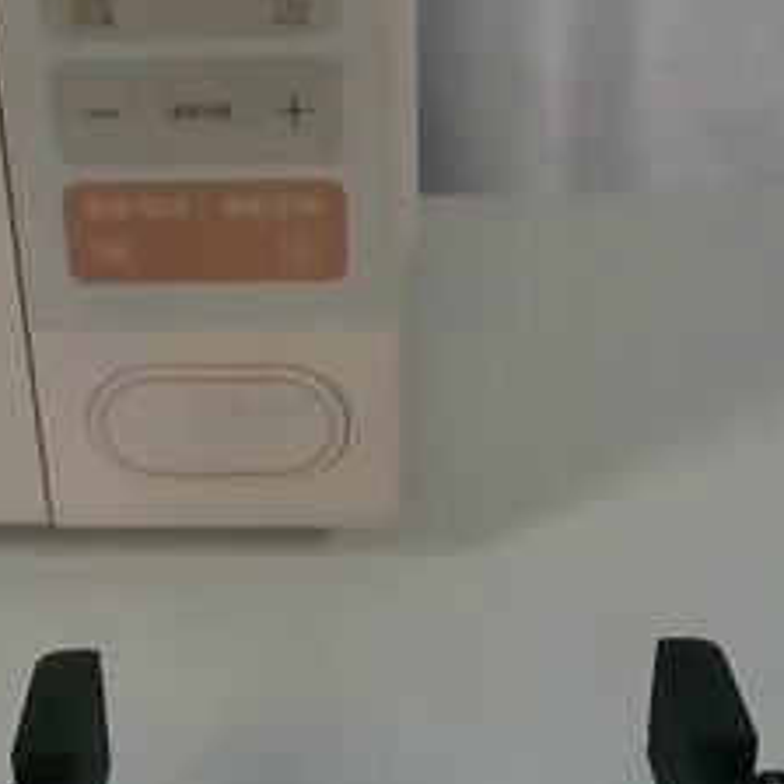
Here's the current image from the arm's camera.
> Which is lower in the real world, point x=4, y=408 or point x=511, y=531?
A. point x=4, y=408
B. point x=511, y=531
B.
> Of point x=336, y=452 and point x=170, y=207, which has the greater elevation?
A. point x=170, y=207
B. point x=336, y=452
A.
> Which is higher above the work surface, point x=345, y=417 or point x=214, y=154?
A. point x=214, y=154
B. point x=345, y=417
A.
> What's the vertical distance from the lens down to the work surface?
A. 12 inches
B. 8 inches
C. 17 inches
B.
